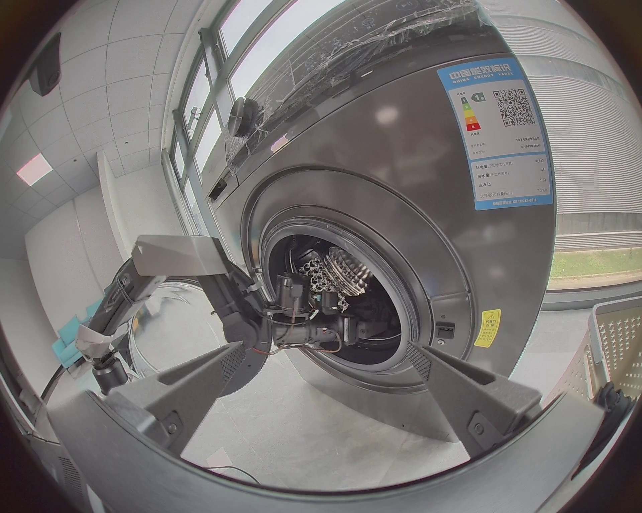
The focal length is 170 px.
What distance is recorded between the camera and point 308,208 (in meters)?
0.218

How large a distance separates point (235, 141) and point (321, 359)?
19.37 inches

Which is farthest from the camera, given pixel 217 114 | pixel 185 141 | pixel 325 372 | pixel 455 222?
pixel 185 141

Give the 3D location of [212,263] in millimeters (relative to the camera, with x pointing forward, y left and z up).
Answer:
(235, 162, -10)

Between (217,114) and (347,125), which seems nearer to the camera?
(347,125)

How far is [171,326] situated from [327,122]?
48.3cm

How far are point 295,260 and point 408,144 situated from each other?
13.53 inches

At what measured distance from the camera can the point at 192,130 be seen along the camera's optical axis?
165.9 cm

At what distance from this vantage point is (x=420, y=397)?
0.756ft

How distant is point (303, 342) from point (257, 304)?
17.6 cm

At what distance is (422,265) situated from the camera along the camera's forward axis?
157mm

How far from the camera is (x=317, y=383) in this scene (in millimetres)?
522

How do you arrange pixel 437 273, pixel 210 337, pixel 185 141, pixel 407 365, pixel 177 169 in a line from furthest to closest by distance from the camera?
pixel 177 169 → pixel 185 141 → pixel 210 337 → pixel 407 365 → pixel 437 273

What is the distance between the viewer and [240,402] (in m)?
0.573

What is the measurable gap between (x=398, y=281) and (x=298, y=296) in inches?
6.16

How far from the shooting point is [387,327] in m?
0.365

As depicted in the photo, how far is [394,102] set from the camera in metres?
0.100

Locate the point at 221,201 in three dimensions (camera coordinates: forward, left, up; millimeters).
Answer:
(349, 224, 123)

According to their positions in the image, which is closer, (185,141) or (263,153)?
(263,153)

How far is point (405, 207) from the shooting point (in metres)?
0.139

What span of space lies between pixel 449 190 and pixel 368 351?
1.109ft

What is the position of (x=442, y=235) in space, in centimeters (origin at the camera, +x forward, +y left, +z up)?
(12.9, -10.2, 1.7)

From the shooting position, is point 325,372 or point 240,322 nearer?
point 240,322
